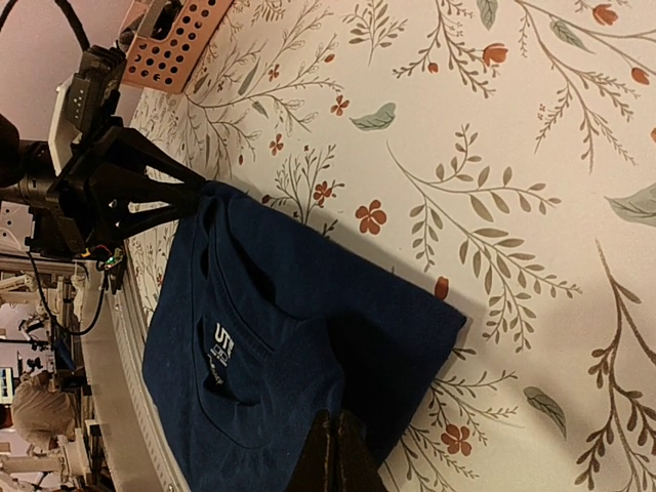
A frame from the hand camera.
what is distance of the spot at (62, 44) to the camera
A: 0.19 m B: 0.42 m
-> B: 0.42 m
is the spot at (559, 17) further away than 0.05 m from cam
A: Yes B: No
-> A: Yes
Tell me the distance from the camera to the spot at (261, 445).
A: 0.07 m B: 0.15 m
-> B: 0.15 m
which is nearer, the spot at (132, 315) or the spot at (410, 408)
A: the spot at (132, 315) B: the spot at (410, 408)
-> B: the spot at (410, 408)
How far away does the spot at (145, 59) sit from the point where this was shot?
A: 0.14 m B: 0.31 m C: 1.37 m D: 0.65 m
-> B: 0.31 m
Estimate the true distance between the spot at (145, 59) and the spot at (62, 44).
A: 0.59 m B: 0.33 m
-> B: 0.33 m
